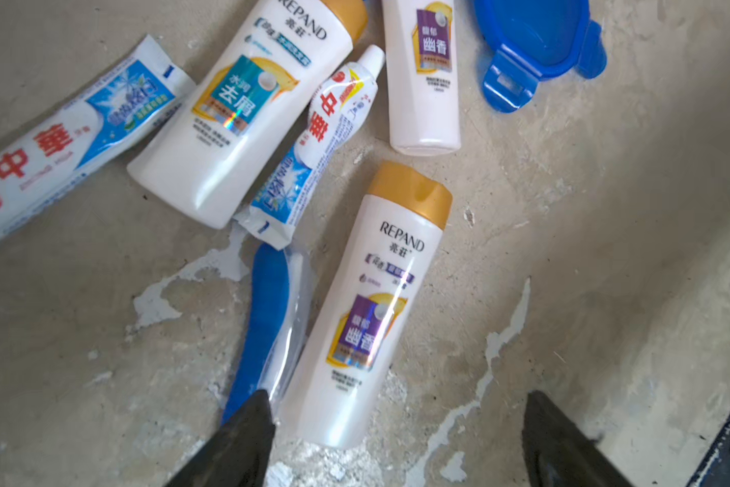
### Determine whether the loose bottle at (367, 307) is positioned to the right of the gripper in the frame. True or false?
False.

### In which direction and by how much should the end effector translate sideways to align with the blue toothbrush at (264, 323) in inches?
left 2.2

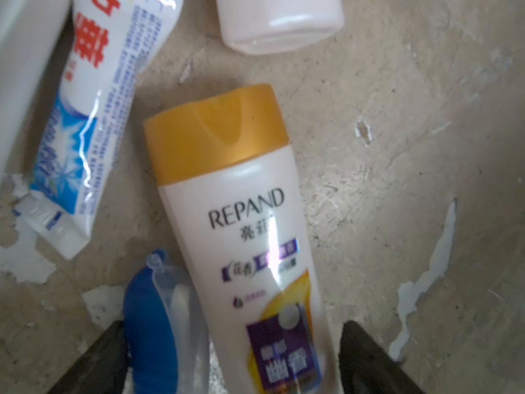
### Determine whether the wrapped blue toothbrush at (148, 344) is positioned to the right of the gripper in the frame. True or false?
False.

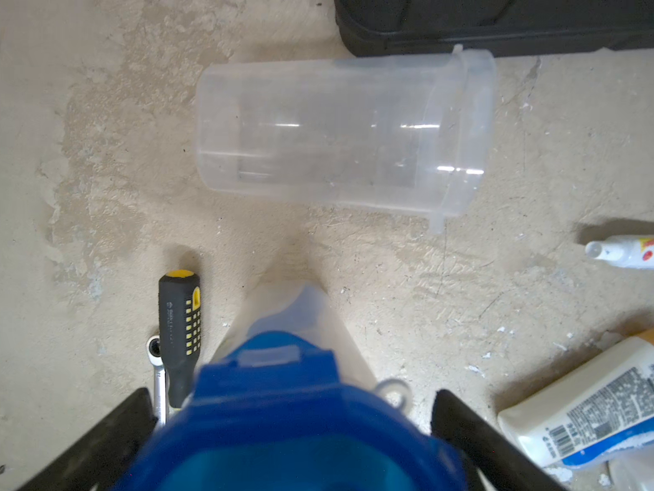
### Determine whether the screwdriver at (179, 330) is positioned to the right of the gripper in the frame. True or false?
False.

